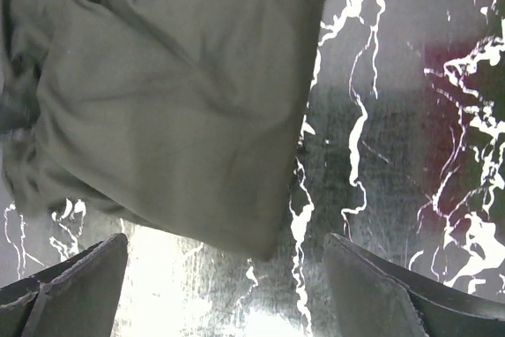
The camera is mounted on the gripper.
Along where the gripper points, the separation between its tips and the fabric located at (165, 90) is 0.145 m.
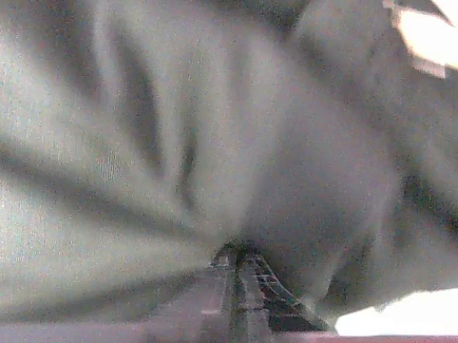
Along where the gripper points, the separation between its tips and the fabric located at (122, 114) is 0.043 m.
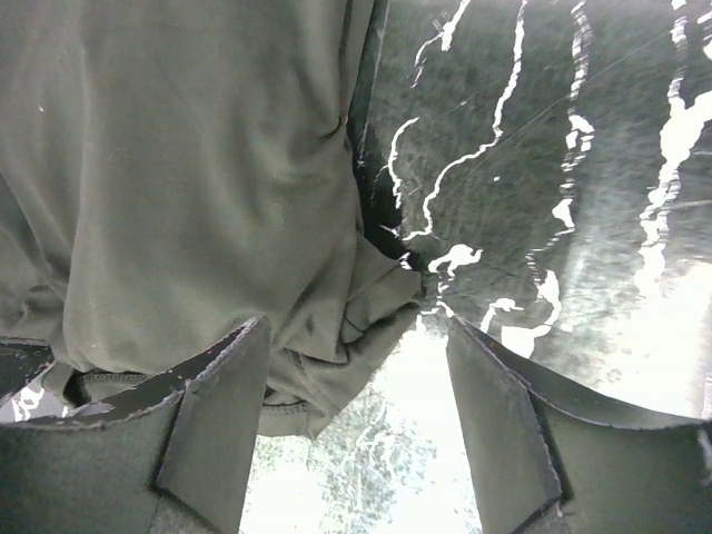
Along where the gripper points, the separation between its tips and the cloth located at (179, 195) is 0.054 m.
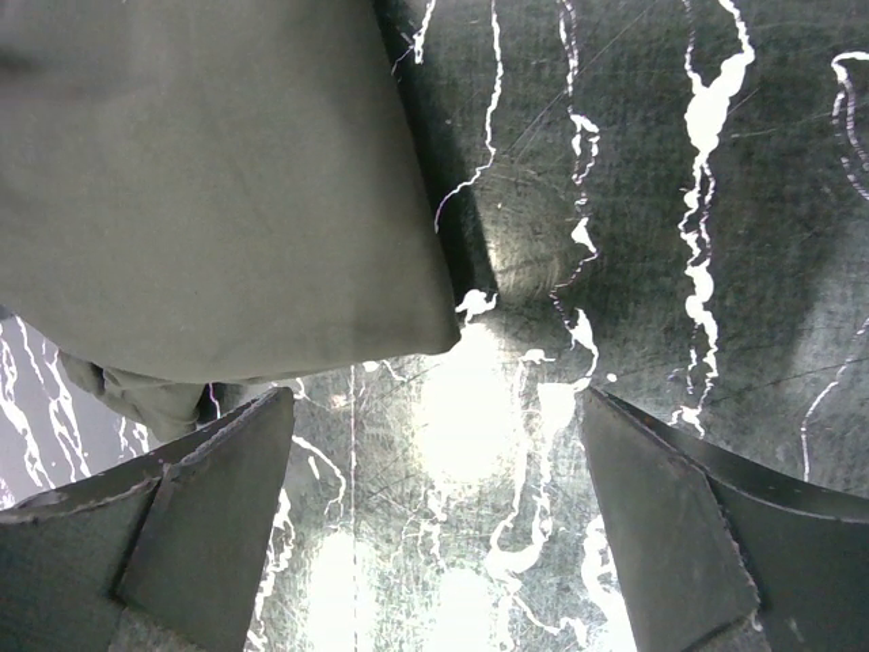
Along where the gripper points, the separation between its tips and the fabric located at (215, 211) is 0.074 m.
